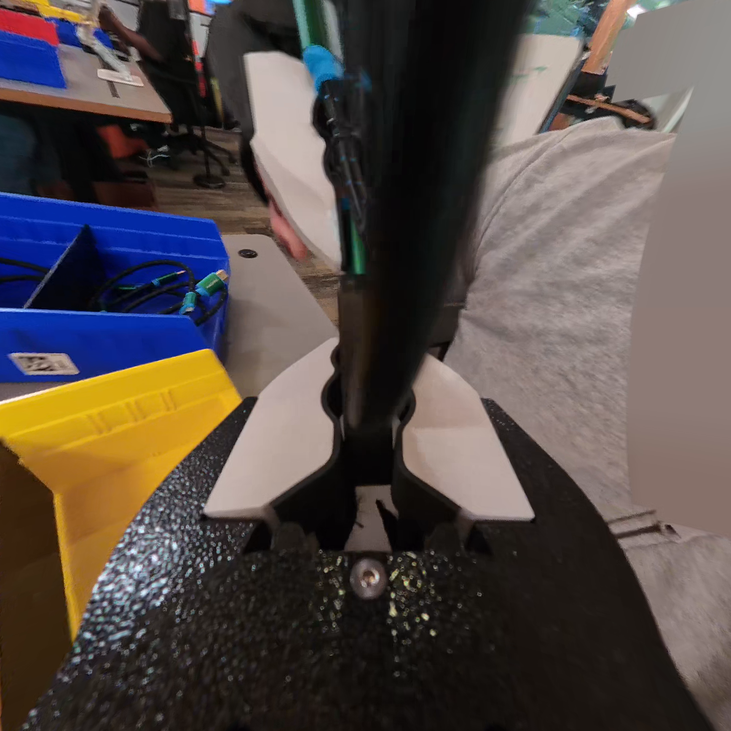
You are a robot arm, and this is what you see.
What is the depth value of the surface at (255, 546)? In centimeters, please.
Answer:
6.1 centimeters
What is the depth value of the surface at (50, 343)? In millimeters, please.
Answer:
274 millimeters
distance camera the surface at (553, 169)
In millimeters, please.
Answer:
268 millimeters
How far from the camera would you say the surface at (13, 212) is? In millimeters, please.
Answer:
360 millimeters
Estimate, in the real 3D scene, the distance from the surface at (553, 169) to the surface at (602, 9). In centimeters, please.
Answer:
626.4 centimeters
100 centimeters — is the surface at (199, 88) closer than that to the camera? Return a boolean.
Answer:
false
